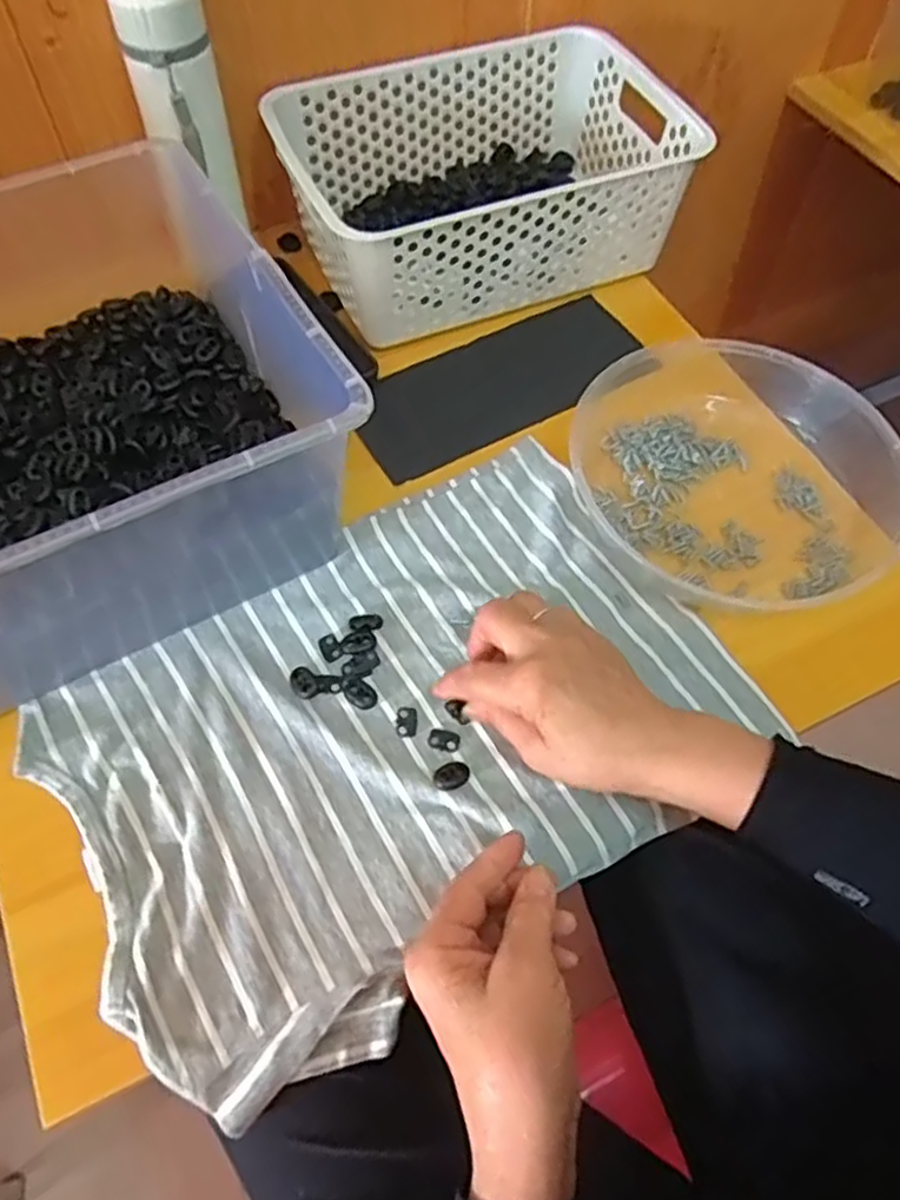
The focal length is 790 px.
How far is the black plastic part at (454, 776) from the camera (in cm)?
45.1
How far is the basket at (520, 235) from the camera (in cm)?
64.9
